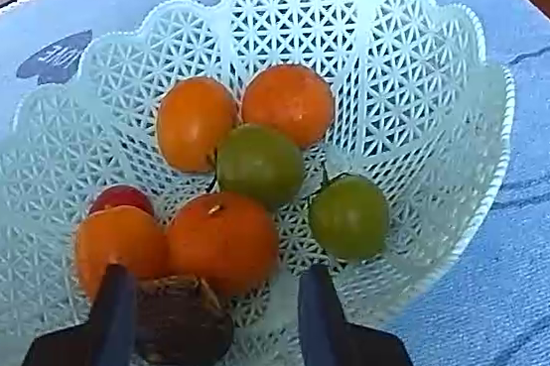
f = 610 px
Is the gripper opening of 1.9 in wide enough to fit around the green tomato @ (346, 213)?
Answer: Yep.
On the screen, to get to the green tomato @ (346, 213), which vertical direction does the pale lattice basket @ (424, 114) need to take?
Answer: down
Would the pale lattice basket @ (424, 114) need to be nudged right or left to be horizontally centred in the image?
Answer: left
